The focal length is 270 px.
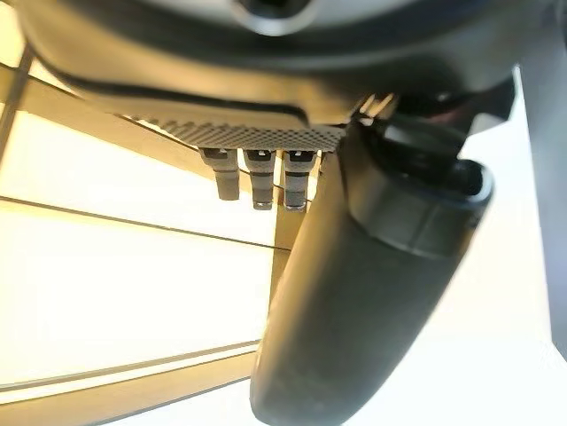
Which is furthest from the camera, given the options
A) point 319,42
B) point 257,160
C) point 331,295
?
point 257,160

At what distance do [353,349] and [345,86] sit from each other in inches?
2.40

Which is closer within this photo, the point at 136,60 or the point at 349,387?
the point at 136,60

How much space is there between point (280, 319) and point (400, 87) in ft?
0.22

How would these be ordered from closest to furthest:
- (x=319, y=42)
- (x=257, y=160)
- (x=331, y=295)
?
(x=319, y=42), (x=331, y=295), (x=257, y=160)

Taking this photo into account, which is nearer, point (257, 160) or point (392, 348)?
point (392, 348)

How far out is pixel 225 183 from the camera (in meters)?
0.19

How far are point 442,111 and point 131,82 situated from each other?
2.24 inches

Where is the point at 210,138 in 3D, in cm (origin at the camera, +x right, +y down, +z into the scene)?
(-2.4, -2.4, 7.5)

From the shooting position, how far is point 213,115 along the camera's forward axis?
0.06 m

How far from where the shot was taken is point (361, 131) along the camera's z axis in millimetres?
55

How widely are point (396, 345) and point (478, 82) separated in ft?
0.19

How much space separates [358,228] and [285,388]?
5.9 cm

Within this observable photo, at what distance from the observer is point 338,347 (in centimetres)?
7.1

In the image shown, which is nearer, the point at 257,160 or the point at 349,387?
the point at 349,387

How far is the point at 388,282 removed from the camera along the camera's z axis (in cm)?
5.8

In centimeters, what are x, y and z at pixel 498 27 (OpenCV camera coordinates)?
(2.9, -2.8, 3.8)

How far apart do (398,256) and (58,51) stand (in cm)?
7.0

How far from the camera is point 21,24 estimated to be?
4.2 centimetres

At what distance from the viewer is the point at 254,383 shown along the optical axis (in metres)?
0.10

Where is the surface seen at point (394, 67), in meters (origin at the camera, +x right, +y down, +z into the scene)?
(0.016, -0.025, 0.043)

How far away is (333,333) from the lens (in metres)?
0.07

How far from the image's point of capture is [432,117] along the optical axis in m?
0.05
